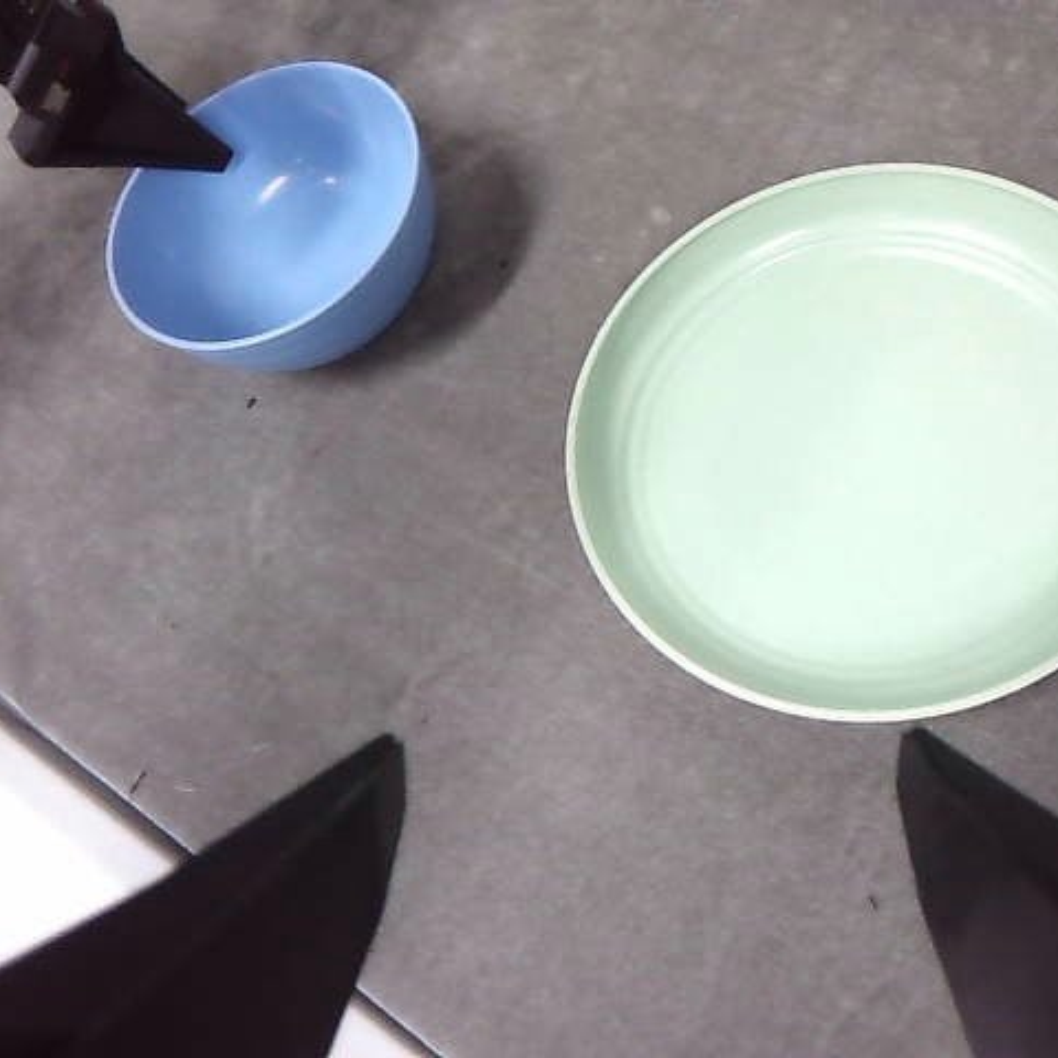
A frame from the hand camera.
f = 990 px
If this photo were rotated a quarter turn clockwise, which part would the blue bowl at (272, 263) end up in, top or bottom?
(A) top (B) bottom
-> A
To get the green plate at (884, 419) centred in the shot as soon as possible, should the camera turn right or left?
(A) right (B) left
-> A
